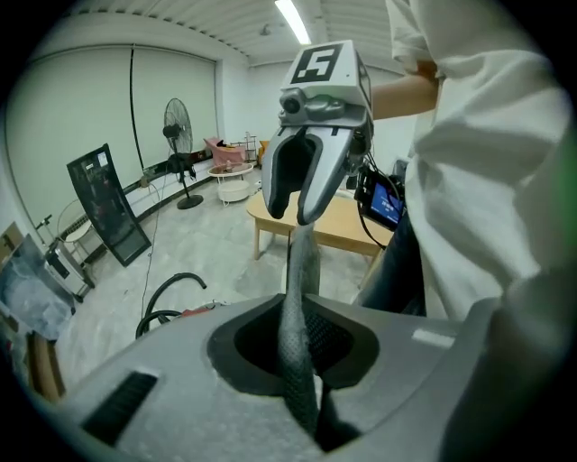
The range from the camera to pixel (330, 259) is 1.13 meters.
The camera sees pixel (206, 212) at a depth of 1.63 meters.
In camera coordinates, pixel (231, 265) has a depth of 1.03 meters.
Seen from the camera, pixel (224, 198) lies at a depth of 1.77 meters.
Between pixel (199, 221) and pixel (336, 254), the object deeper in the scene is pixel (199, 221).
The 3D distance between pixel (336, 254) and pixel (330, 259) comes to 0.09 meters.
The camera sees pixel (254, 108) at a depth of 2.87 meters.
